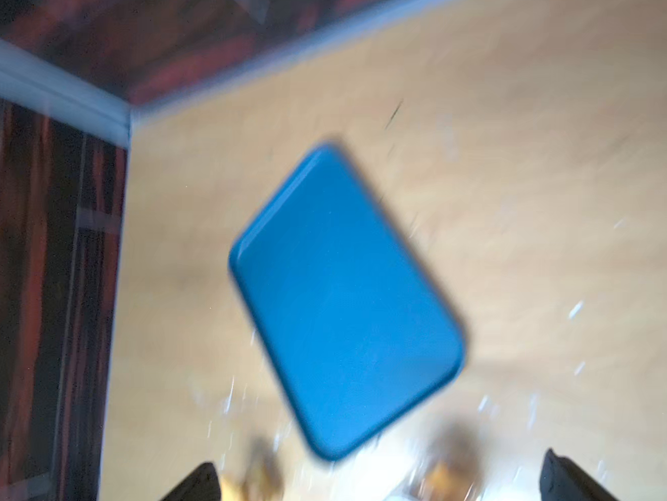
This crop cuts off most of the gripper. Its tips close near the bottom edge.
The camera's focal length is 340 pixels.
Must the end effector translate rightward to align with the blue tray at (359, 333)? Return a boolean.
false
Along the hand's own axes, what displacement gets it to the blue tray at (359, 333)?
2.2 centimetres left / 12.5 centimetres down / 25.3 centimetres forward
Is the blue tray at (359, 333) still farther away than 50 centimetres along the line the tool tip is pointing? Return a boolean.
false
